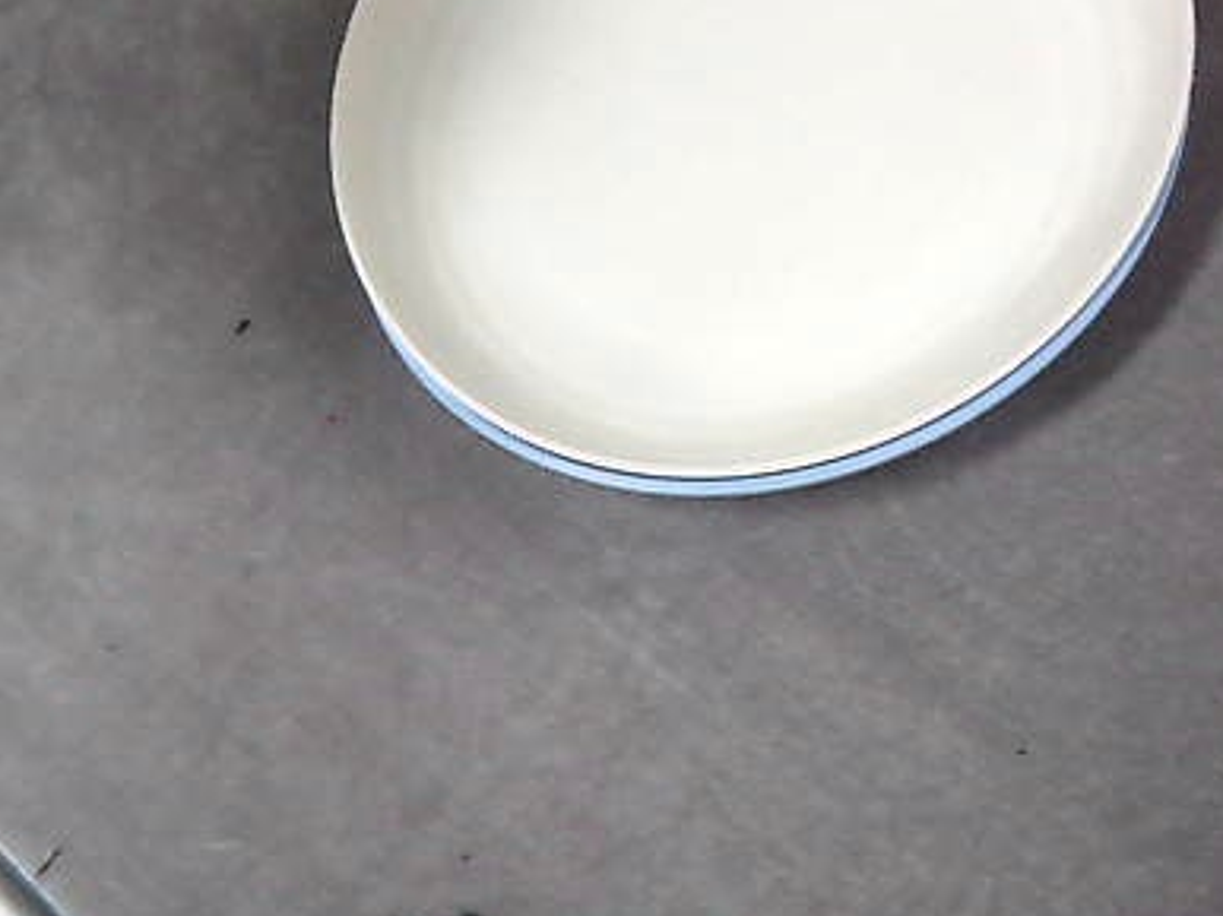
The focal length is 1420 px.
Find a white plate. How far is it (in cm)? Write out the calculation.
Pixel: (736, 169)
Opposite edges: (334, 179), (1167, 179)
Apparent size = 1167 − 334 = 833 px
True size ≈ 19.5 cm
Distance from the camera = focal length × true size ÷ apparent size = 1420 × 19.5 ÷ 833 = 33.2 cm
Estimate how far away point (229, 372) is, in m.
0.404
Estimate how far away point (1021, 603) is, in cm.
31.8
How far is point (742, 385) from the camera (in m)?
0.345
